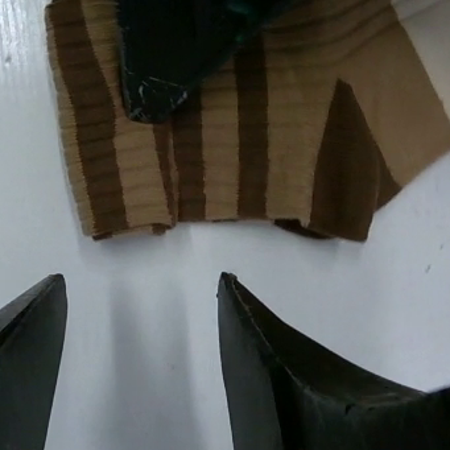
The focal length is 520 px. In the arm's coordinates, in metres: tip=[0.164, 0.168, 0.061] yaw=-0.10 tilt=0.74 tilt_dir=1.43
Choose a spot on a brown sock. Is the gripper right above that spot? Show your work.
Brown sock: at (428, 42)
Where the gripper would land: (142, 252)
Offset right in the picture ≈ 0.109 m
Offset up in the picture ≈ 0.079 m
Picture right, in the arm's axes = (cos(yaw), sin(yaw)) = (cos(-0.10), sin(-0.10)) = (0.995, -0.100)
Picture up, in the arm's axes = (-sin(yaw), cos(yaw)) = (0.100, 0.995)
Move = offset right * picture right + offset up * picture up = 0.109 * (0.995, -0.100) + 0.079 * (0.100, 0.995) = (0.116, 0.068) m
Target = tip + move = (0.164, 0.168) + (0.116, 0.068) = (0.280, 0.236) m
Length of the move = sqrt(0.116^2 + 0.068^2) = 0.134 m
Lined up (within 0.02 m)? 0.134 >= 0.02, so no
